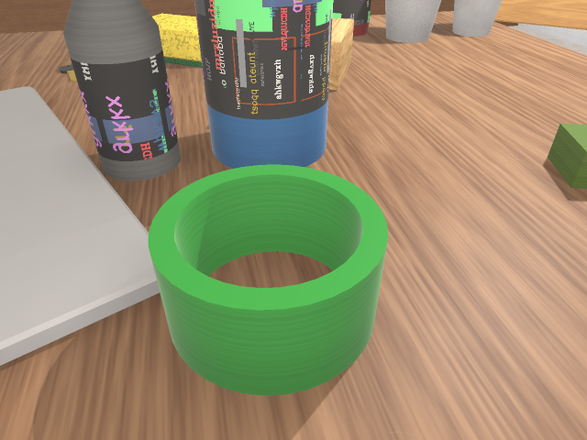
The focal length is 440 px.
farther from lens, the point at <192, 128> or the point at <178, 301>: point at <192, 128>
depth at the point at <96, 120> (inches): 10.8
deeper object, the point at <318, 52> vs the point at <323, 152>: point at <323, 152>
the point at <369, 283> depth estimate (inches): 6.2
viewer distance to the point at <250, 127> (inches): 11.3
direct distance the point at <96, 120>–the point at <369, 283> (inches): 8.2
